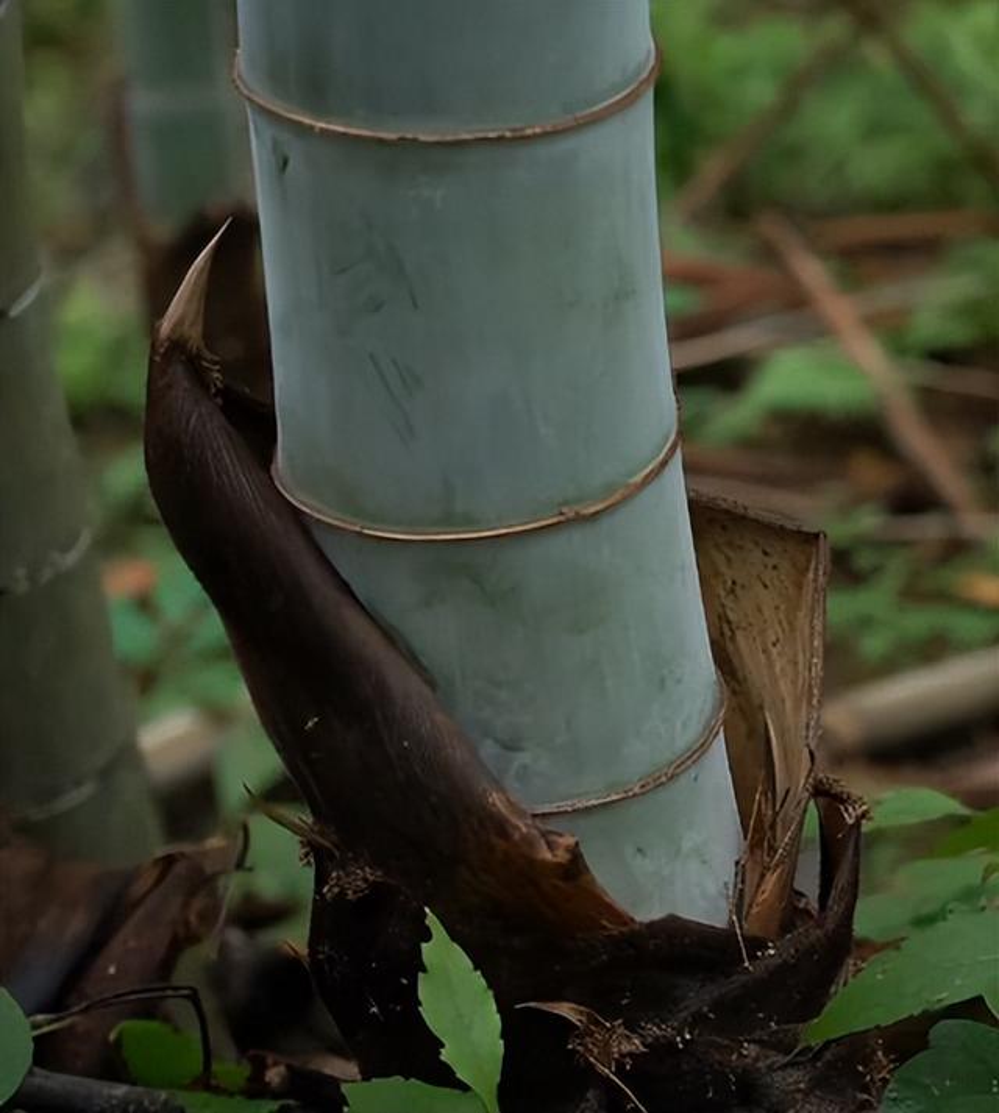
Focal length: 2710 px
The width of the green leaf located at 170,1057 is 0.7 inches.
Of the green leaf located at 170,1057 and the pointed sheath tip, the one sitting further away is the green leaf.
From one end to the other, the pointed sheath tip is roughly 1.3 inches.
